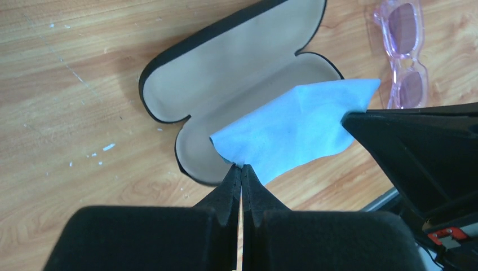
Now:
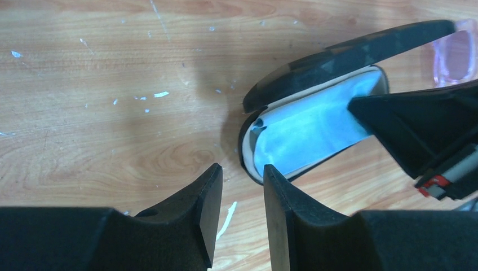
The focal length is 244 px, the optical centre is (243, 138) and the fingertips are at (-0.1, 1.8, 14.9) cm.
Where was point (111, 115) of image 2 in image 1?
[71, 175]
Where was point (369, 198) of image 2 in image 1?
[332, 176]
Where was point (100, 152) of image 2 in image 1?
[70, 204]
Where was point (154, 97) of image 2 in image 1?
[103, 151]
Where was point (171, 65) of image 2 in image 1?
[110, 121]
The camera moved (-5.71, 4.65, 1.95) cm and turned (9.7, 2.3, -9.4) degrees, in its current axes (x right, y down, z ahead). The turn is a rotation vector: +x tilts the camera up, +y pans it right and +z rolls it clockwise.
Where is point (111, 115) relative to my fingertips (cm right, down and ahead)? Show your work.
Same point in image 1: (71, 175)
Lens distortion: small
Without the rotation = (71, 175) rotated by (-9.7, -2.3, 9.4) degrees = (43, 189)
Disparity in y = 189 - 115 = 74 px
Pixels from centre = 189 - 138 = 51 px
Depth = (focal length * move down - pixels from centre * move ahead) / disparity = (244 * 4.65 - 51 * 1.95) / 74 = (1134.6 - 99.45) / 74 = 1035.15 / 74 = 14.0 cm
Right of the camera = (x - centre x) * depth / focal length = (111 - 243) * 14.0 / 244 = -7.6 cm
Down from the camera = (y - centre y) * depth / focal length = (115 - 138) * 14.0 / 244 = -1.3 cm
Offset = (right, down, depth) - fingertips = (-7.6, -1.3, 14.0) - (-0.1, 1.8, 14.9) = (-7.5, -3.1, -0.9) cm
Between the fingers? no
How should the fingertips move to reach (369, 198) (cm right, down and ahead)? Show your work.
Same point in image 1: (332, 176)
Lens distortion: small
Without the rotation = (332, 176) rotated by (-9.7, -2.3, 9.4) degrees = (314, 233)
Disparity in x = 314 - 369 = -55 px
Pixels from centre = 314 - 243 = 71 px
Depth = (focal length * move right - pixels from centre * move ahead) / disparity = (244 * (-5.71) - 71 * 1.95) / (-55) = (-1393.24 - 138.45) / (-55) = -1531.69 / (-55) = 27.8 cm
Right of the camera: about 14.5 cm
Down from the camera: about 6.9 cm
Offset = (right, down, depth) - fingertips = (14.5, 6.9, 27.8) - (-0.1, 1.8, 14.9) = (14.6, 5.1, 12.9) cm
Between the fingers? no
